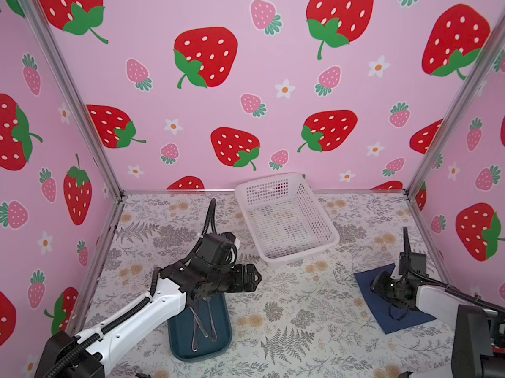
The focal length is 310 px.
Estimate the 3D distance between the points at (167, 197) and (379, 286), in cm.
83.1
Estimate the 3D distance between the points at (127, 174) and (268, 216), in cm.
57.7
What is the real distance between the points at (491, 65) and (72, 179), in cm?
128.1
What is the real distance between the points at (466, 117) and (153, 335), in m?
1.172
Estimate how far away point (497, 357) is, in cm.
45.5
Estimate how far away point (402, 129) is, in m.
1.071
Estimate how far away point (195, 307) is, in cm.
91.9
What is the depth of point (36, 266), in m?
0.802
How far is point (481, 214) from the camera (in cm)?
90.2
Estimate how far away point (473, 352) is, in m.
0.453
